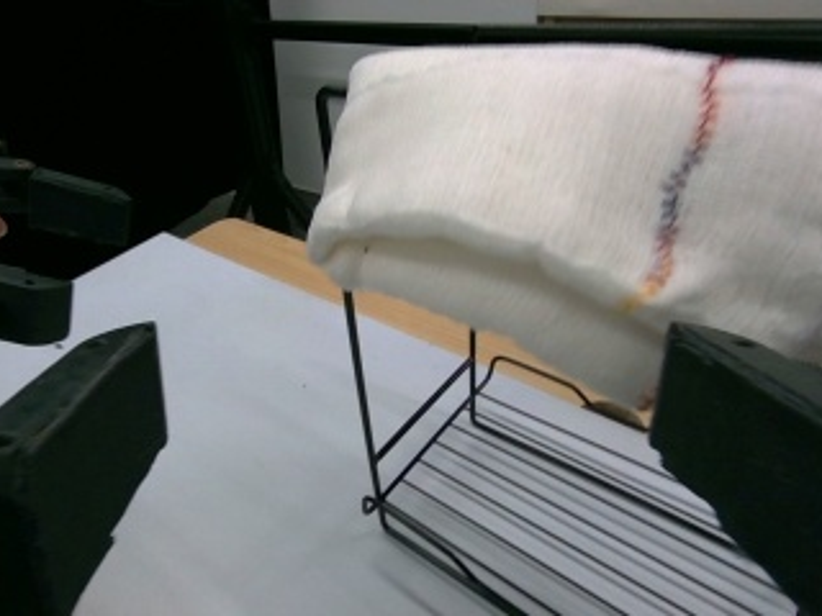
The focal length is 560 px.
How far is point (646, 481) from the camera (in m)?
0.349
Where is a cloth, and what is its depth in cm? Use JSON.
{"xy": [586, 193], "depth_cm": 12.3}
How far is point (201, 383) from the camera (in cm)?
47.1
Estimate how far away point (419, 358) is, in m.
0.468
